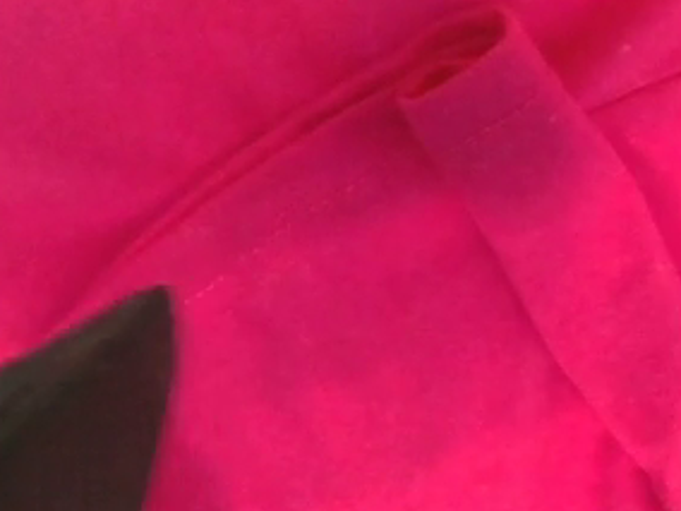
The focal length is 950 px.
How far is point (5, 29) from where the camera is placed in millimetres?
177

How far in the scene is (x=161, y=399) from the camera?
0.147m

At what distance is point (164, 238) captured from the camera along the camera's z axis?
0.197 m

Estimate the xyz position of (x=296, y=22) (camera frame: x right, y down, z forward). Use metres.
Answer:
(-0.008, -0.045, 0.181)

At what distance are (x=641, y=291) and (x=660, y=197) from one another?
2.2 centimetres

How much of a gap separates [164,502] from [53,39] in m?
0.104

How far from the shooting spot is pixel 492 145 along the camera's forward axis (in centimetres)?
18.7

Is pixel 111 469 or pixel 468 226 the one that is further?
pixel 468 226

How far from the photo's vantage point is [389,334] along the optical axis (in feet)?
0.689

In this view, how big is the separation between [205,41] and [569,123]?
0.074 metres

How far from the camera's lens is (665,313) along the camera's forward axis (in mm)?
210

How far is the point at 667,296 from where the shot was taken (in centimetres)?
20.8

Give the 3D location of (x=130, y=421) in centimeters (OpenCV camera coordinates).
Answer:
(-2.8, 2.2, 13.3)

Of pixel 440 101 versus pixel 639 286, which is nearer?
pixel 440 101

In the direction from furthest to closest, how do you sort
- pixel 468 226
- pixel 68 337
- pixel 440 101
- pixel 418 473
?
1. pixel 418 473
2. pixel 468 226
3. pixel 440 101
4. pixel 68 337

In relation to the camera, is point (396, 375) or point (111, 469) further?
point (396, 375)

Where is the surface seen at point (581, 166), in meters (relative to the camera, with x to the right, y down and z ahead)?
(0.051, -0.019, 0.193)

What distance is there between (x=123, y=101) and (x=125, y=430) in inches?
3.01

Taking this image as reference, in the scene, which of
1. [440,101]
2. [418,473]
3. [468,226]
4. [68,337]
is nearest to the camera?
[68,337]

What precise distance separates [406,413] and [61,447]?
118 mm

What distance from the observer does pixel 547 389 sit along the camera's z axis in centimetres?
21.9

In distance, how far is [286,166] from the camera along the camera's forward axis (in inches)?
7.57
